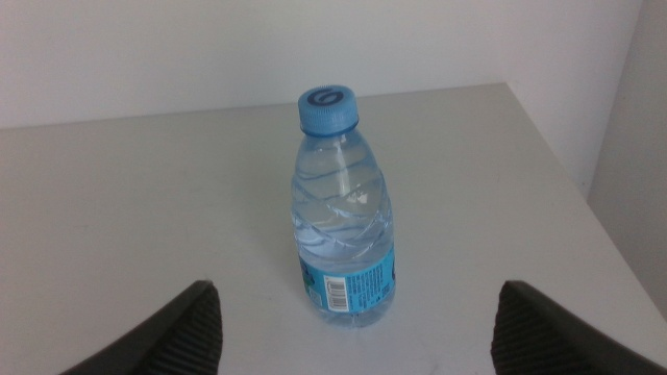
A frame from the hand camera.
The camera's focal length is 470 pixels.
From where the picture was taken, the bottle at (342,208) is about 10.4in away.
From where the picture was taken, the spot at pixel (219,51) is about 22.5in away.
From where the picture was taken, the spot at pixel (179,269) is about 15.3in away.
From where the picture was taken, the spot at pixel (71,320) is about 14.0in away.
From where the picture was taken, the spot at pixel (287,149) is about 20.7in away.
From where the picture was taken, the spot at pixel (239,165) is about 20.0in away.
